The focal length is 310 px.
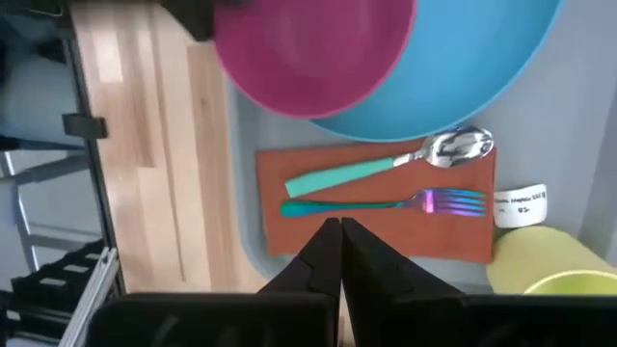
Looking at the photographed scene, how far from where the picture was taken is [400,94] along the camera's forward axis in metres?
0.286

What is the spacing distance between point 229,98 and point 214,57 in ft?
0.176

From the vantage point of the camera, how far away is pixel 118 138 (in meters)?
0.380

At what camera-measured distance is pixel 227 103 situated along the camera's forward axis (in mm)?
335

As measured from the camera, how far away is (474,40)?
26.3 centimetres

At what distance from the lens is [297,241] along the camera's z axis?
0.351 meters

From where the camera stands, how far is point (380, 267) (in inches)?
2.73

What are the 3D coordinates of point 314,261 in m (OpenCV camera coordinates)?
(0.001, 0.020, 0.071)

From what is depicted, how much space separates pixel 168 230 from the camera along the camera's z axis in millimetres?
402

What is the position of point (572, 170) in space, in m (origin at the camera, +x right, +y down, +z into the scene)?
(0.235, -0.005, 0.278)

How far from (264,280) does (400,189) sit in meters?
0.203

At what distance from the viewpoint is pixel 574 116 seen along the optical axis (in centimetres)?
26.7

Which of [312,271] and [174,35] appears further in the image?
[174,35]

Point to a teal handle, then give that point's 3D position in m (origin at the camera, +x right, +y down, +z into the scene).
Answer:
(387, 166), at (0.075, -0.009, 0.304)

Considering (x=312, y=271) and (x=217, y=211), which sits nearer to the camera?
(x=312, y=271)

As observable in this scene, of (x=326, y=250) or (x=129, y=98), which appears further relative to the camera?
(x=129, y=98)

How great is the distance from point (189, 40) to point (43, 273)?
485mm

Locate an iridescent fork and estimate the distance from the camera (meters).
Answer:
[395,204], 0.315 meters
